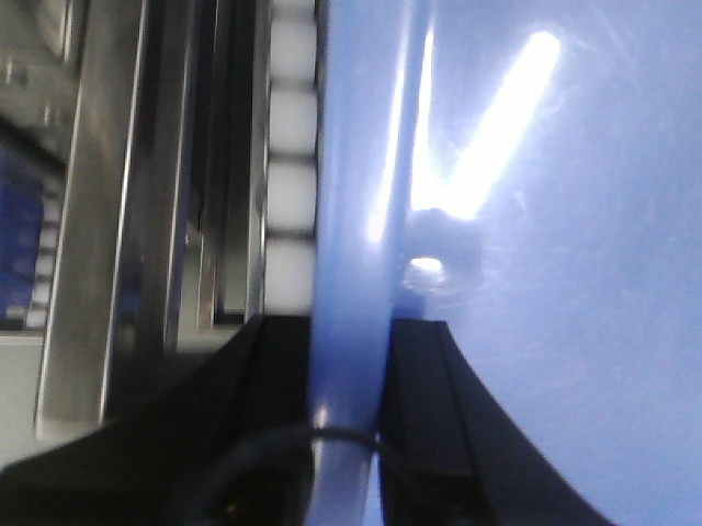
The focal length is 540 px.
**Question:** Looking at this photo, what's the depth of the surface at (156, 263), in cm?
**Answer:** 25.6 cm

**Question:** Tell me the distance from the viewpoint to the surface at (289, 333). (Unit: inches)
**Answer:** 4.0 in

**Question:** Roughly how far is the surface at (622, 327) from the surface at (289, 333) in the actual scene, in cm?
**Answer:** 13.6 cm

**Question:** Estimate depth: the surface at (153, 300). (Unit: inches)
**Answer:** 10.0 in

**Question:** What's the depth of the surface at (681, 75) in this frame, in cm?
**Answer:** 17.6 cm

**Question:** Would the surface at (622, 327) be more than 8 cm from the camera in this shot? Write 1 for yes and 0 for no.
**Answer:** 1

